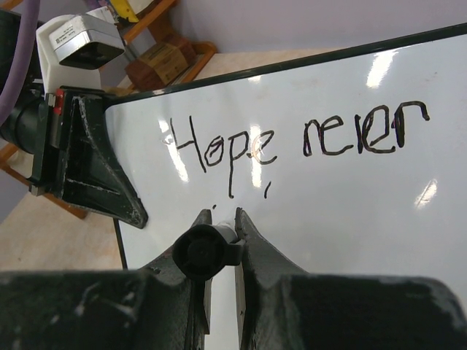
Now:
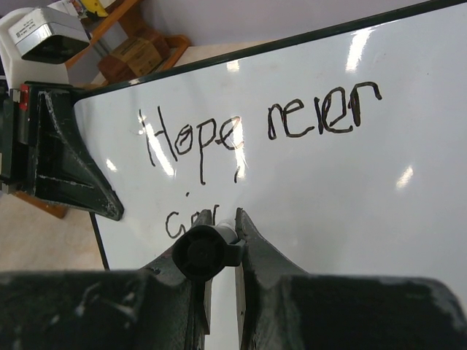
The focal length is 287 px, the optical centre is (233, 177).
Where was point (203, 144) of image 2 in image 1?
[233, 157]
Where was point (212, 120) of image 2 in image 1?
[245, 133]
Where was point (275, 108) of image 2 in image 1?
[312, 124]
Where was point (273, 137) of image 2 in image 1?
[308, 154]
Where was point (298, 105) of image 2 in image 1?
[337, 122]
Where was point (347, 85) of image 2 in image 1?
[392, 104]
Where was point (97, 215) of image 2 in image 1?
[121, 221]
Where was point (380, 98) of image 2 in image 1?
[428, 119]
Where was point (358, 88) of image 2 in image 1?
[404, 107]
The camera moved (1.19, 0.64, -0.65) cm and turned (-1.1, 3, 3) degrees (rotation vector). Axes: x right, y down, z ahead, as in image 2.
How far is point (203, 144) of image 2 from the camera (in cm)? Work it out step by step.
Same point in image 1: (233, 157)
Lens distortion: small
Without the rotation = (233, 157) rotated by (1.1, -3, -3) degrees = (217, 152)
Parallax in x = 217 − 203 = 14 px
Pixels from centre = 217 − 233 = -16 px
Depth = (focal length × move right − pixels from centre × move ahead) ÷ parallax = (287 × 1.19 − (-16) × (-0.65)) ÷ 14 = (341.53 − 10.4) ÷ 14 = 331.13 ÷ 14 = 23.7 cm
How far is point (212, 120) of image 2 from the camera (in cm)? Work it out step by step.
Same point in image 1: (245, 133)
Lens distortion: small
Without the rotation = (245, 133) rotated by (1.1, -3, -3) degrees = (228, 127)
Parallax in x = 228 − 212 = 16 px
Pixels from centre = 228 − 233 = -5 px
Depth = (focal length × move right − pixels from centre × move ahead) ÷ parallax = (287 × 1.19 − (-5) × (-0.65)) ÷ 16 = (341.53 − 3.25) ÷ 16 = 338.28 ÷ 16 = 21.1 cm
